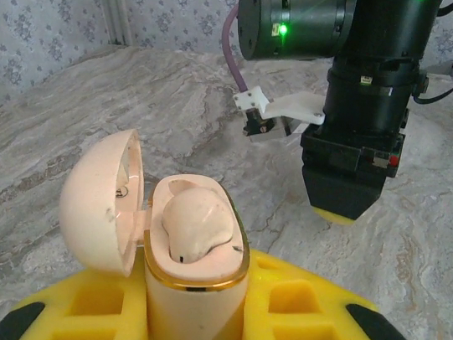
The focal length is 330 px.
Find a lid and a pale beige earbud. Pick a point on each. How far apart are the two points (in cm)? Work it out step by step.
Lid: pixel (102, 218), depth ≈ 6.6 cm
Pale beige earbud: pixel (198, 224), depth ≈ 6.7 cm
Gap in the image plane ≈ 1.9 cm
Depth gap = 6.7 − 6.6 = 0.1 cm
Distance = √(gap in the image plane² + depth gap²) = √(1.9² + 0.1²) = 1.9 cm
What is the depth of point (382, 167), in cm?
21.3
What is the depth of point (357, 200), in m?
0.23
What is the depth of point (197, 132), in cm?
46.7
